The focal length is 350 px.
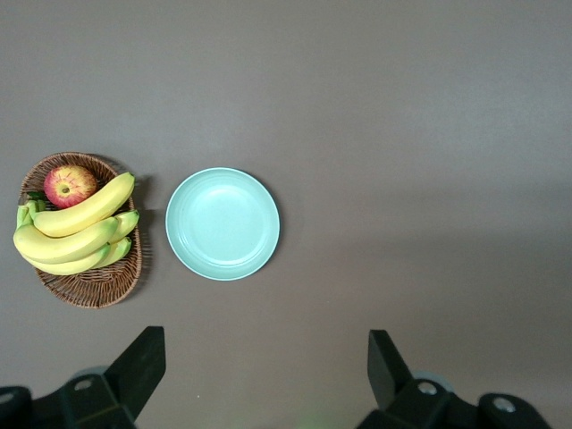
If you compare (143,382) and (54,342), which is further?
(54,342)

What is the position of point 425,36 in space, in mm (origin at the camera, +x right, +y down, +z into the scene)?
(222, -295, 557)

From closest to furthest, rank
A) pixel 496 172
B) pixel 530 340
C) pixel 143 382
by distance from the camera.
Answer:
pixel 143 382 < pixel 496 172 < pixel 530 340

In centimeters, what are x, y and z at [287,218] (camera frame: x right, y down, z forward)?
(-0.3, 0.0, 61.7)

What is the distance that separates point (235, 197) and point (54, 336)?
1.516 feet

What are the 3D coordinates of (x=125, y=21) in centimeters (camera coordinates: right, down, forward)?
(-27.1, -32.6, 56.9)

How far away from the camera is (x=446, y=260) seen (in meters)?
0.62

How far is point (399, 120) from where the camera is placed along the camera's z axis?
58.1cm

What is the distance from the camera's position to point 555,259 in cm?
61.3

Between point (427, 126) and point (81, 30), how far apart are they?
60.1cm

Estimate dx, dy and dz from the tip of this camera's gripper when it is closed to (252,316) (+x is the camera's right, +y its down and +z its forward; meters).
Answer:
(-0.058, 0.123, 0.488)

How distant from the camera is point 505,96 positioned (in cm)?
56.8

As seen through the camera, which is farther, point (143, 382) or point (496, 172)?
point (496, 172)

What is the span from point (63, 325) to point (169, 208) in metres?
0.34

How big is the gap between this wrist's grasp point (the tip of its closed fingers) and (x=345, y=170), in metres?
0.47

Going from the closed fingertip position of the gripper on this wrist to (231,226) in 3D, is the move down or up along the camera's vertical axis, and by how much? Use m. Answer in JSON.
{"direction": "up", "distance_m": 0.048}

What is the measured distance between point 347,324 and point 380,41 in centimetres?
49.7

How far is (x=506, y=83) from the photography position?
22.22 inches

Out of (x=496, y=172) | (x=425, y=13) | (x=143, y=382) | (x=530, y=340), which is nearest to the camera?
(x=143, y=382)

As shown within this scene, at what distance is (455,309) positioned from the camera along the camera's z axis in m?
0.64

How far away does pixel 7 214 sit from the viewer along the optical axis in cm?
63.3

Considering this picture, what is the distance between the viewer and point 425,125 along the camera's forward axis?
0.58 m

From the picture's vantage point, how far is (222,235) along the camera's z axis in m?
0.62

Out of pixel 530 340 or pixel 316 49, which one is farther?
pixel 530 340

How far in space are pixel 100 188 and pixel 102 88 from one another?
171mm

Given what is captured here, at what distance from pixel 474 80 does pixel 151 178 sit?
572mm

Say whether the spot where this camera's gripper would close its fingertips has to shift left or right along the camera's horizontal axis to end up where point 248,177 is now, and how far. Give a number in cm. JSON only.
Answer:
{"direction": "left", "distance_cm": 5.8}
